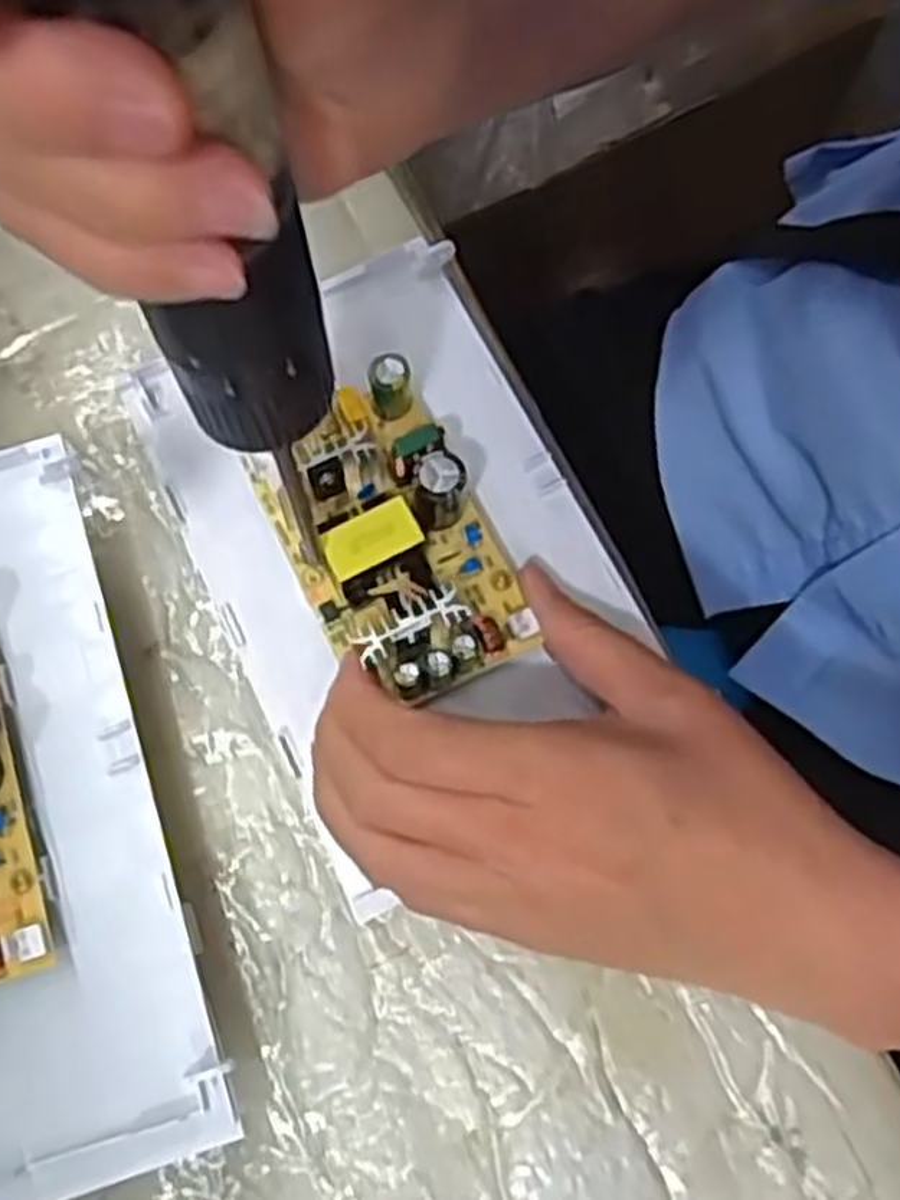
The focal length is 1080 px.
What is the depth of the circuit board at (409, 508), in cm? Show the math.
Edges: (334, 389), (478, 675)
True size ≈ 9.8 cm
Apparent size = √((478 - 334)² + (675 - 389)²) = 320 px
Distance from the camera = focal length × true size / apparent size = 1080 × 9.8 / 320 = 33.1 cm
